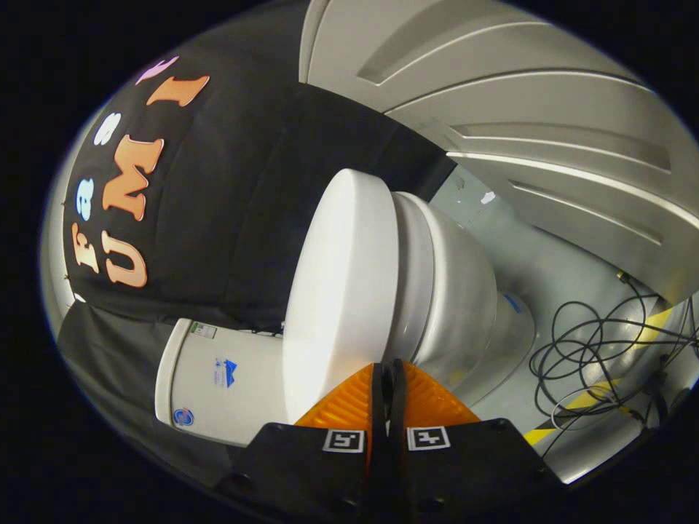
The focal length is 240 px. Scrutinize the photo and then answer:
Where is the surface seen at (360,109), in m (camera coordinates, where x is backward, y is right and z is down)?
(-0.805, 0.014, -0.755)

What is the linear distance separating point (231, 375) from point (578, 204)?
751 mm

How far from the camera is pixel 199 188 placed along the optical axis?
0.829 metres

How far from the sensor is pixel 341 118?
0.817m

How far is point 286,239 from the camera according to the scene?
1.152 meters

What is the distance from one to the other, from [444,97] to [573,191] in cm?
18.4

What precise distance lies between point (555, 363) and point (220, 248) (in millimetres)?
1330

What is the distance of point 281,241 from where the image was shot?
115.0cm

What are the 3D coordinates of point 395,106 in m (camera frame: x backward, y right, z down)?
(-0.258, 0.054, -0.255)

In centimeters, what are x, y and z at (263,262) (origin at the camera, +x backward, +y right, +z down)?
(-120.0, -46.5, 0.1)

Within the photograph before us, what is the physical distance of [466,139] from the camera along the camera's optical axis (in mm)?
252

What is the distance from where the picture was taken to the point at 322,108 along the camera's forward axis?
767 mm

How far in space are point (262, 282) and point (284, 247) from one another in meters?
0.298

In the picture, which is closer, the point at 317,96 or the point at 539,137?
the point at 539,137

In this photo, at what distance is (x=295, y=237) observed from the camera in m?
1.159

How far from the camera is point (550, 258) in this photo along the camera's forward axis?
362 mm

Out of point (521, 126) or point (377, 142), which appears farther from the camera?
point (377, 142)

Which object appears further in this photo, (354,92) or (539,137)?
(354,92)

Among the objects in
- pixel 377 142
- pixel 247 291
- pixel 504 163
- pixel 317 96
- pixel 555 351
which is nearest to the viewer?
pixel 504 163

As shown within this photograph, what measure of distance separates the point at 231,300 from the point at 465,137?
4.750ft

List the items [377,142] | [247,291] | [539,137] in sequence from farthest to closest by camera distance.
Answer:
[247,291] → [377,142] → [539,137]

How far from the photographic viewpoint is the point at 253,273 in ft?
4.016

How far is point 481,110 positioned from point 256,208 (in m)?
1.010
